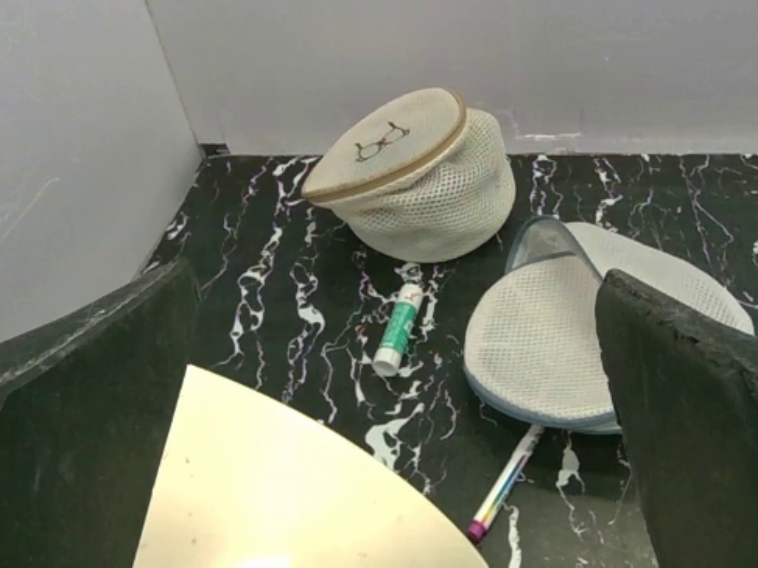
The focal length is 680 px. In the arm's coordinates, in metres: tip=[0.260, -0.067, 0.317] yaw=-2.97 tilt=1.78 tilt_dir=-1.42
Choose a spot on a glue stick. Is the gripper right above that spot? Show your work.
Glue stick: pixel (388, 357)
Spot straight below the gripper: (428, 501)
Offset right in the image ~ -0.042 m
Offset up in the image ~ 0.217 m
Image right, in the arm's axes = (cos(yaw), sin(yaw)) = (cos(-2.97), sin(-2.97)) = (-0.985, -0.171)
Image up, in the arm's axes = (-sin(yaw), cos(yaw)) = (0.171, -0.985)
Move = offset right * image right + offset up * image up = -0.042 * (-0.985, -0.171) + 0.217 * (0.171, -0.985) = (0.078, -0.207) m
New position = tip + move = (0.260, -0.067) + (0.078, -0.207) = (0.338, -0.274) m
Length of the move = sqrt(0.078**2 + (-0.207)**2) = 0.221 m
Lined up (within 0.02 m)? 0.221 >= 0.02, so no
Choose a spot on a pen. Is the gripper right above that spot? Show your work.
Pen: pixel (489, 509)
Spot straight below the gripper: (428, 501)
Offset right in the image ~ 0.023 m
Offset up in the image ~ 0.102 m
Image right, in the arm's axes = (cos(yaw), sin(yaw)) = (cos(-2.97), sin(-2.97)) = (-0.985, -0.171)
Image up, in the arm's axes = (-sin(yaw), cos(yaw)) = (0.171, -0.985)
Move = offset right * image right + offset up * image up = 0.023 * (-0.985, -0.171) + 0.102 * (0.171, -0.985) = (-0.005, -0.104) m
New position = tip + move = (0.260, -0.067) + (-0.005, -0.104) = (0.255, -0.171) m
Length of the move = sqrt((-0.005)**2 + (-0.104)**2) = 0.104 m
Lined up (within 0.02 m)? 0.104 >= 0.02, so no
